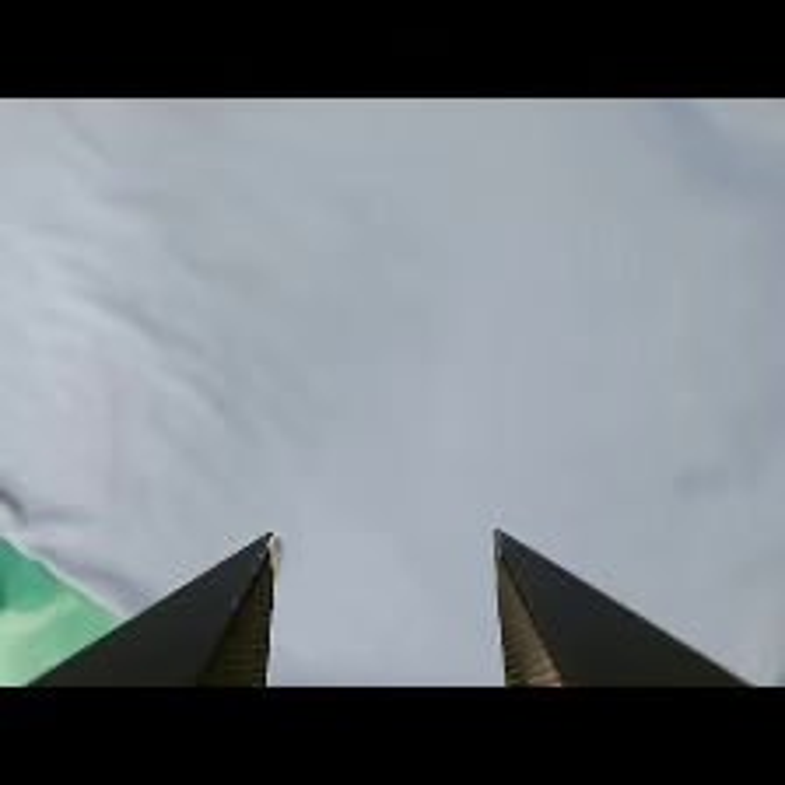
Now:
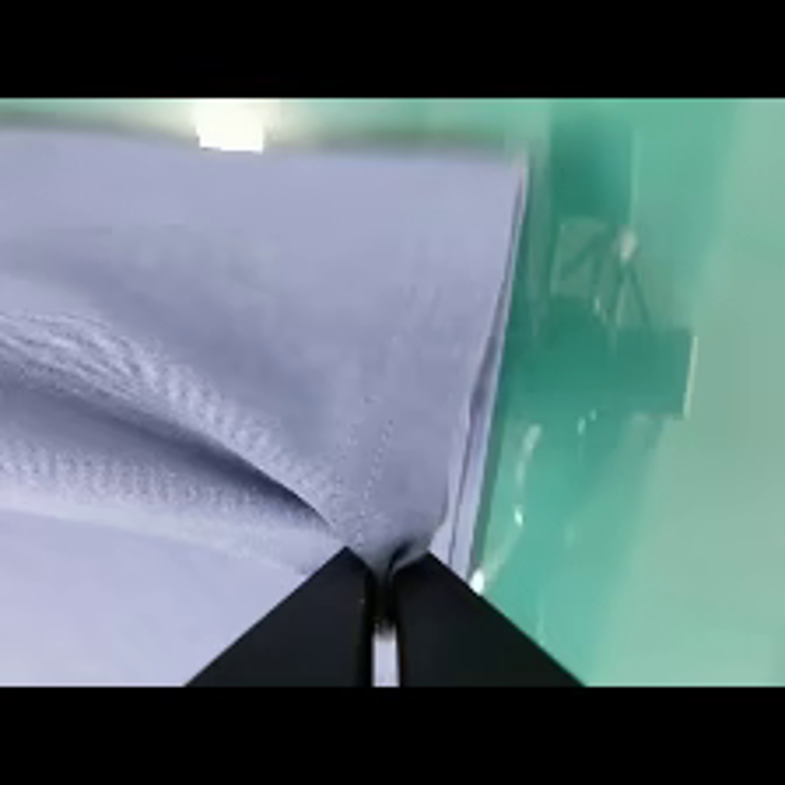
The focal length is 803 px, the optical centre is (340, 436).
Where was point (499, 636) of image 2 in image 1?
on the gripper
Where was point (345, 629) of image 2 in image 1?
on the gripper
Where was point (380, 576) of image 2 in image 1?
on the gripper
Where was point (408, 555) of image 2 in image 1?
on the gripper
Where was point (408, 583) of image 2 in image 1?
on the gripper
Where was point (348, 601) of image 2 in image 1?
on the gripper
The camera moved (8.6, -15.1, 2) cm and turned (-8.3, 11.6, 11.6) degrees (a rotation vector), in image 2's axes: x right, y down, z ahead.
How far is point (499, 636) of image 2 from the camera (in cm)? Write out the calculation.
Match in image 1: it moves with the camera, so can't triangulate
Estimated depth ≈ 11.7 cm
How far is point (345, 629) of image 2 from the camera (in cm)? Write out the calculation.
Match in image 1: it moves with the camera, so can't triangulate
Estimated depth ≈ 12.0 cm
